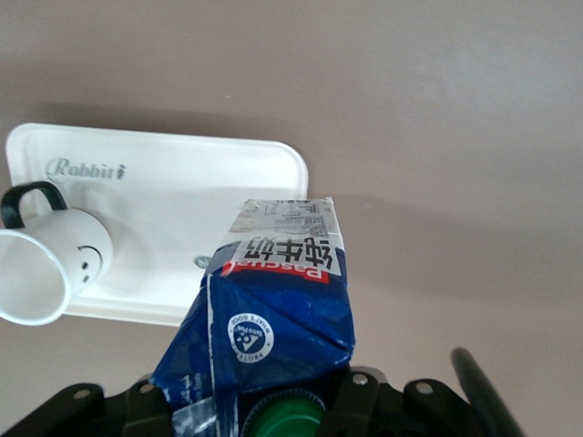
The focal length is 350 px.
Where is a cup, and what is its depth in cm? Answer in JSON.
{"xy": [53, 257], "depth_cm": 30.0}
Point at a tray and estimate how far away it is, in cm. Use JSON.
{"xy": [167, 193], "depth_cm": 36.6}
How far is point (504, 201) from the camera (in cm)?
35.5
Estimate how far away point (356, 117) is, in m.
0.34
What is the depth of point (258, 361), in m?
0.12
